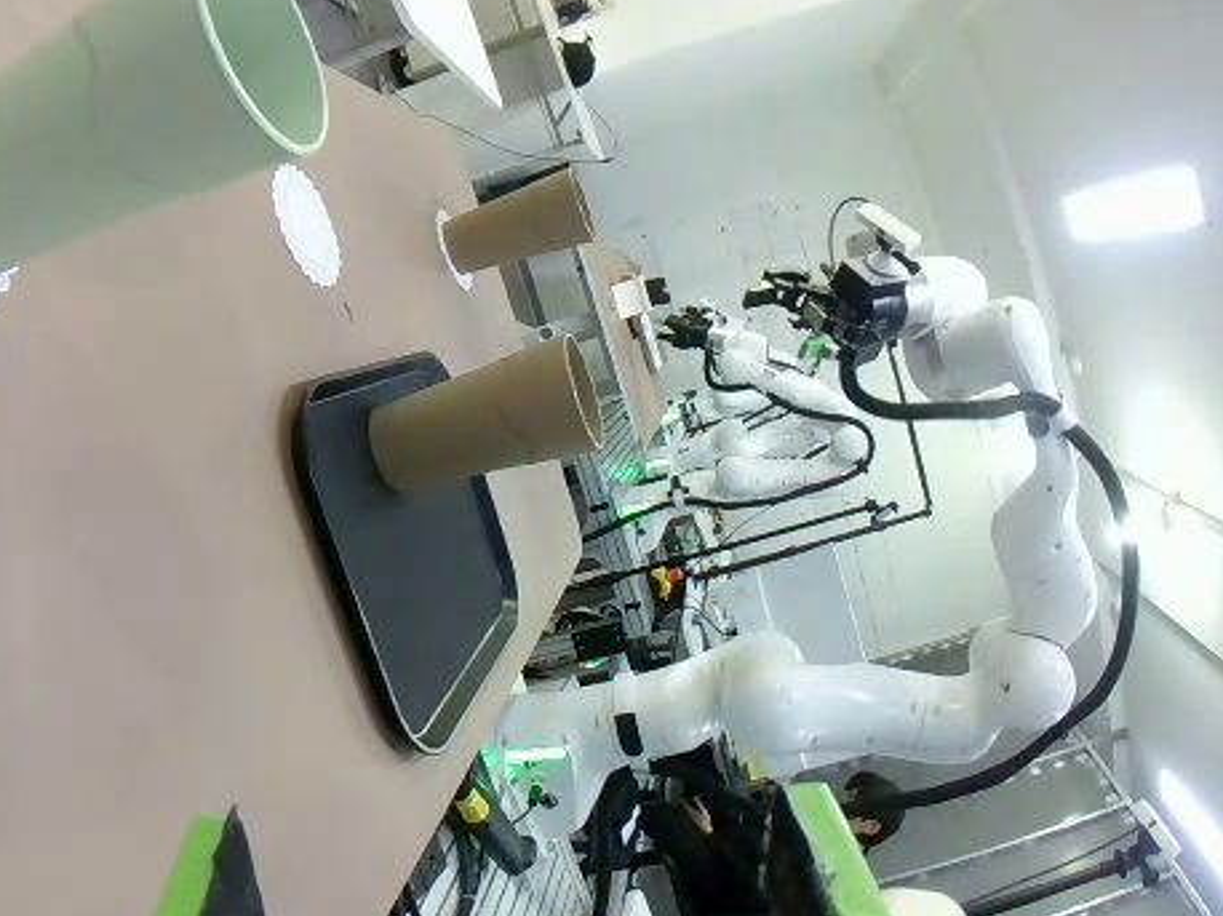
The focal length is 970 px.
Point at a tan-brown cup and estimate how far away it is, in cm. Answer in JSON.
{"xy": [527, 409], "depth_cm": 64.8}
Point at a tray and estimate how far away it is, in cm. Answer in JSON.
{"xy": [420, 562], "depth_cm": 77.5}
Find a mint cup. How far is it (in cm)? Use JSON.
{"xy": [177, 89], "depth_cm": 25.8}
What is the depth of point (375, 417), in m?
0.711
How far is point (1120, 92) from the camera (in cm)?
264.6
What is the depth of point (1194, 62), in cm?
216.9
